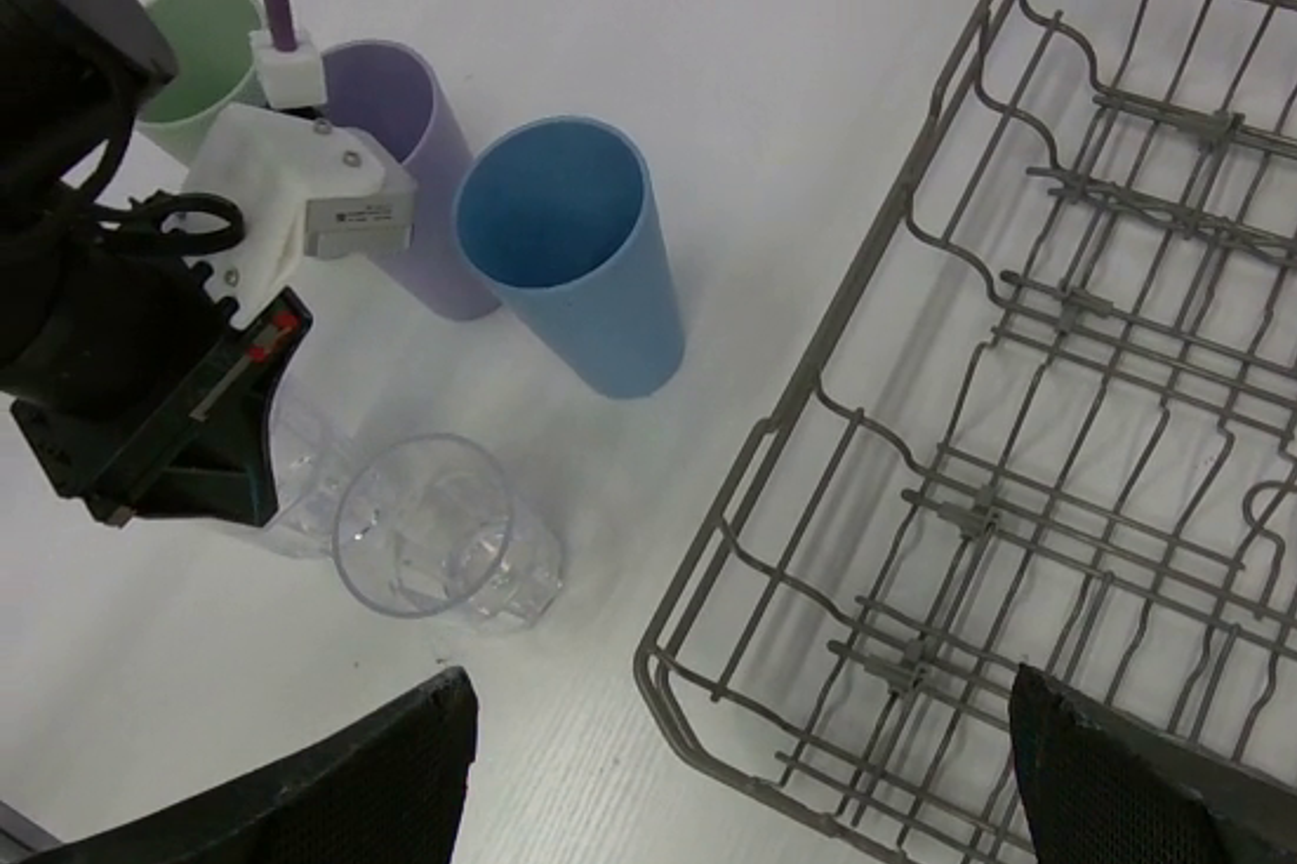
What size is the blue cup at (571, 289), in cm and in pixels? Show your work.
True size ~ 12.5 cm
Opposite edges: (535, 124), (593, 386)
Size in pixels = sqrt((593 - 535)**2 + (386 - 124)**2) = 268 px
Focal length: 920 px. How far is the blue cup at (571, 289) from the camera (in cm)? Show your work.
Distance from the camera = focal length * true size / size in pixels = 920 * 12.5 / 268 = 42.9 cm
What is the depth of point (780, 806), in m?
0.338
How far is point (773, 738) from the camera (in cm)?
43.3
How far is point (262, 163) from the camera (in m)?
0.287
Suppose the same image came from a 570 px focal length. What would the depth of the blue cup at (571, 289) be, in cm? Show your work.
Distance from the camera = focal length * true size / size in pixels = 570 * 12.5 / 268 = 26.6 cm
